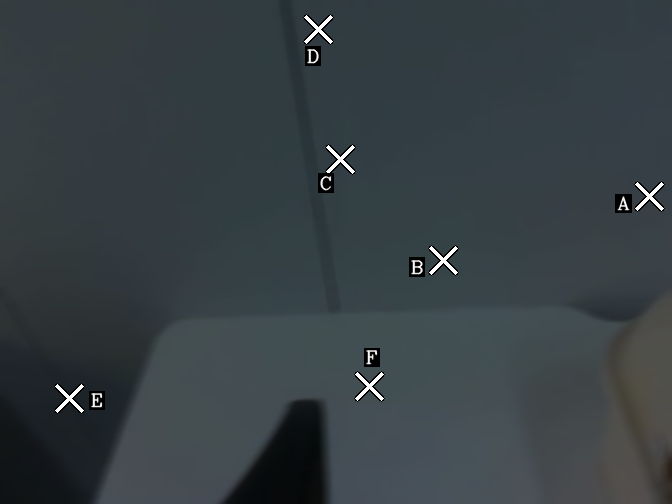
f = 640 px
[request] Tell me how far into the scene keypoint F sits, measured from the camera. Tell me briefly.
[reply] About 67.4 centimetres.
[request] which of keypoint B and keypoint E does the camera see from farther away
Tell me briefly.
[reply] Probably keypoint E.
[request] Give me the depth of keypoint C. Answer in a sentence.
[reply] It's about 62.5 centimetres away.
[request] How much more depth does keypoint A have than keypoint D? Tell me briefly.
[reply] Estimated 9.6 centimetres.
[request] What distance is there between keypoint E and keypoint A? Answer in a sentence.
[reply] The distance is about 77.9 centimetres.
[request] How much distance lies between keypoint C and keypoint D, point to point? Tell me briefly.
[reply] Approximately 12.7 centimetres.
